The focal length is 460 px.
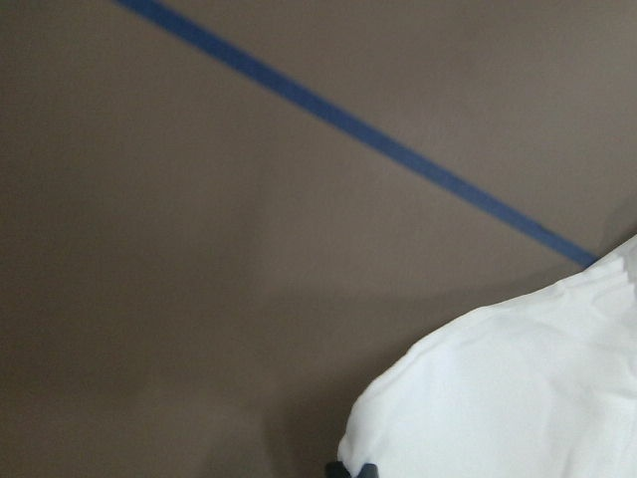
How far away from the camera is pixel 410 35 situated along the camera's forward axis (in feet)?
0.794

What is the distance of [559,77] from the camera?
0.914 ft

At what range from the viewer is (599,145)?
0.283 metres

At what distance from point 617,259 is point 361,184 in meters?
0.168

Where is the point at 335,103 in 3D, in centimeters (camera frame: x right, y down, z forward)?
(0.8, -6.6, 22.1)

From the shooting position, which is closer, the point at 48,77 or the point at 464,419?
the point at 48,77

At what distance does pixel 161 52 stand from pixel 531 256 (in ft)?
0.687

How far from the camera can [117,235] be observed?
0.179 m

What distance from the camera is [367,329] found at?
211mm

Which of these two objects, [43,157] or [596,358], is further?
[596,358]

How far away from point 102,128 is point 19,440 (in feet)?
0.384

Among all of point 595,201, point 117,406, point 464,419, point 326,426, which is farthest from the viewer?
point 595,201

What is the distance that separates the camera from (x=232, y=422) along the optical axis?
0.185m

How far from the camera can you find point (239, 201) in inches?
7.80

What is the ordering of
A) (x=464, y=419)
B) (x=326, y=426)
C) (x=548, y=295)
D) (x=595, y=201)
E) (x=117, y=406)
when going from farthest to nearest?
(x=595, y=201) > (x=548, y=295) > (x=464, y=419) > (x=326, y=426) > (x=117, y=406)

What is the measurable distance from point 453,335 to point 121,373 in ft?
0.483

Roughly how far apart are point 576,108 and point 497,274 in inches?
4.86

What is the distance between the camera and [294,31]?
21.8 centimetres

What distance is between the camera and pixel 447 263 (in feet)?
0.758

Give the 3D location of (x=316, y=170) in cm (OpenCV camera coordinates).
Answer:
(-0.1, -3.3, 21.3)

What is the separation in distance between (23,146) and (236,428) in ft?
0.442

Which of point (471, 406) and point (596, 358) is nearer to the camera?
point (471, 406)

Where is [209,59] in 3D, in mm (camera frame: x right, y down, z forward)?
(-48, -80, 202)
